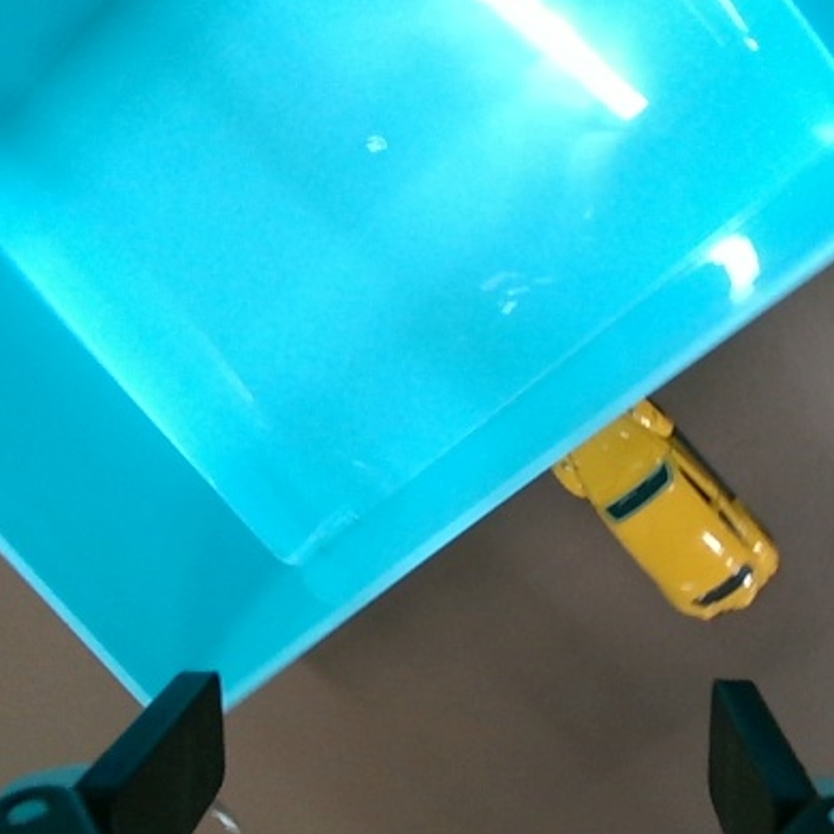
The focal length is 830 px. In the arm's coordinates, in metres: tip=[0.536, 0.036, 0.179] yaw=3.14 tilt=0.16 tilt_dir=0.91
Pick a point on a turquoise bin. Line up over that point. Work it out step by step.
Turquoise bin: at (268, 214)
Spot straight below the gripper: (538, 466)
Offset right in the picture ≈ -0.106 m
Offset up in the picture ≈ 0.104 m
Picture right, in the arm's axes = (cos(yaw), sin(yaw)) = (cos(3.14), sin(3.14)) = (-1.000, 0.002)
Picture up, in the arm's axes = (-sin(yaw), cos(yaw)) = (-0.002, -1.000)
Move = offset right * picture right + offset up * picture up = -0.106 * (-1.000, 0.002) + 0.104 * (-0.002, -1.000) = (0.106, -0.104) m
New position = tip + move = (0.536, 0.036) + (0.106, -0.104) = (0.642, -0.068) m
Distance to move = sqrt(0.106^2 + (-0.104)^2) = 0.148 m
Lined up already (within 0.02 m)? 0.148 >= 0.02, so no
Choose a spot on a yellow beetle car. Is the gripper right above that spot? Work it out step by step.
Yellow beetle car: at (649, 486)
Spot straight below the gripper: (538, 466)
Offset right in the picture ≈ 0.043 m
Offset up in the picture ≈ 0.001 m
Picture right, in the arm's axes = (cos(yaw), sin(yaw)) = (cos(3.14), sin(3.14)) = (-1.000, 0.002)
Picture up, in the arm's axes = (-sin(yaw), cos(yaw)) = (-0.002, -1.000)
Move = offset right * picture right + offset up * picture up = 0.043 * (-1.000, 0.002) + 0.001 * (-0.002, -1.000) = (-0.043, -0.001) m
New position = tip + move = (0.536, 0.036) + (-0.043, -0.001) = (0.493, 0.035) m
Distance to move = sqrt((-0.043)^2 + (-0.001)^2) = 0.043 m
Lined up (within 0.02 m)? 0.043 >= 0.02, so no
